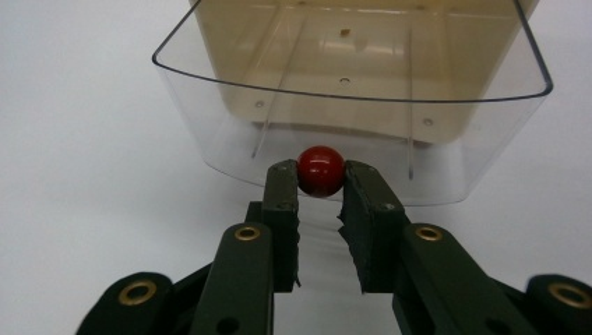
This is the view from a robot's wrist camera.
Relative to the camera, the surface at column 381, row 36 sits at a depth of 237 mm.
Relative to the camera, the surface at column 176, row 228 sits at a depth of 157 mm.
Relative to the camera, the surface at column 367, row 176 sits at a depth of 92 mm.
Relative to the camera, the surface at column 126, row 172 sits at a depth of 182 mm.
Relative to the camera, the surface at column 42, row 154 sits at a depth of 197 mm.
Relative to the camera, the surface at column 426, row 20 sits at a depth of 245 mm.
